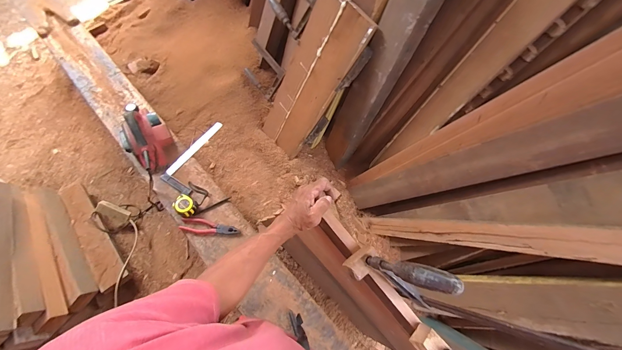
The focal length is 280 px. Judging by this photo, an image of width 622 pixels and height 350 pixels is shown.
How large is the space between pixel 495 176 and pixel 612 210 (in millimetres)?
229

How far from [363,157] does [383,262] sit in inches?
29.98

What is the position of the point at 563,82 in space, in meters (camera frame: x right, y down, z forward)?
(0.534, -0.196, 0.594)

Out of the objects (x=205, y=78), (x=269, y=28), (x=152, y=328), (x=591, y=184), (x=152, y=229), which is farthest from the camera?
(x=152, y=229)

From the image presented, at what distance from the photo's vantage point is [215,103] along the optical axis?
1.35 metres

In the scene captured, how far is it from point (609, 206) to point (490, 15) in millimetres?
491

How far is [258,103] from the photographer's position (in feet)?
4.46

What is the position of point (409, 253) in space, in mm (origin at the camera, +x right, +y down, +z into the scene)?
(394, 313, 1116)

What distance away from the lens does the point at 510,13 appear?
0.63m

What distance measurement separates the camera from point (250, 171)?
1.27 metres

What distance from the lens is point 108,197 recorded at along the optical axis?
5.368 ft

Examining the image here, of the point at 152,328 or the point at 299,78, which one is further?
the point at 299,78

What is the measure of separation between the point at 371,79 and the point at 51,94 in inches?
85.63

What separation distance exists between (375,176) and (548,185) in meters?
0.58

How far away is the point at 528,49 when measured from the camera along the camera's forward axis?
0.62 meters

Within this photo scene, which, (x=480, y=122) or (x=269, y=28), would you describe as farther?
(x=269, y=28)

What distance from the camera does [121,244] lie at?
4.957 feet

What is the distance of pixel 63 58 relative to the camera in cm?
121.6

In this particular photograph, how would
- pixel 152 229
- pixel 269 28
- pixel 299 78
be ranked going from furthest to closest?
1. pixel 152 229
2. pixel 269 28
3. pixel 299 78

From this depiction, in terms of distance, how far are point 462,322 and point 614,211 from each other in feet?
2.38

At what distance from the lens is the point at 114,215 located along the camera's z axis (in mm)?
1511

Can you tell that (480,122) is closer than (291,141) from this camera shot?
Yes

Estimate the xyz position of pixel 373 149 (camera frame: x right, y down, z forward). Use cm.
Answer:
(26.4, -10.8, 117.8)
